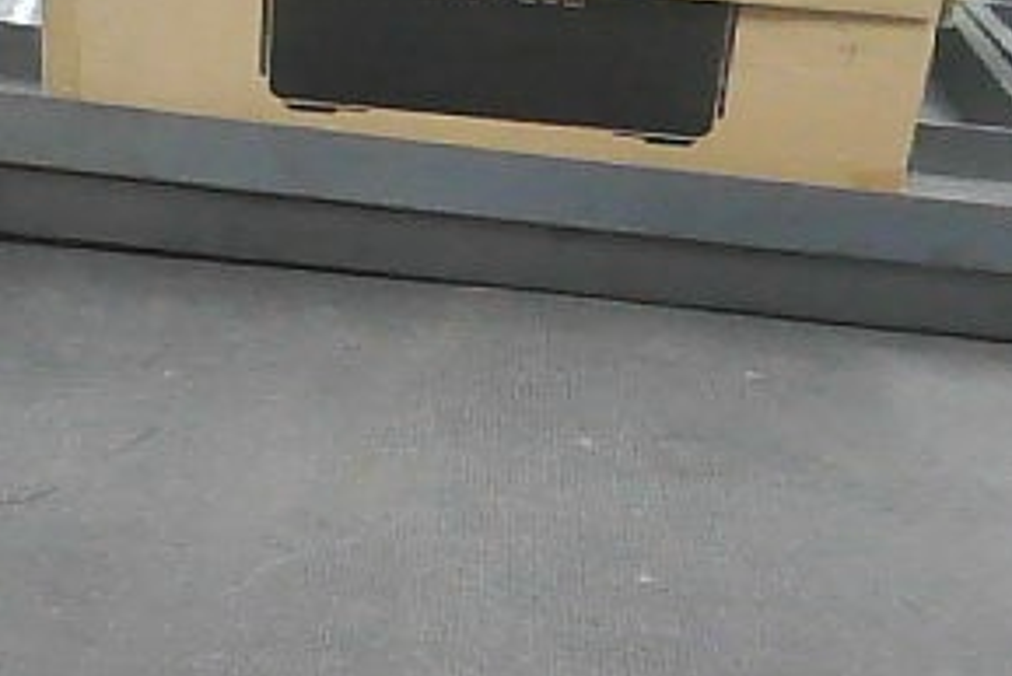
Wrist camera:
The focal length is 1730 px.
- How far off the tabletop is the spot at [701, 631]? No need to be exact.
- 0 in.
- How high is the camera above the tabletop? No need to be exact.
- 14 in.
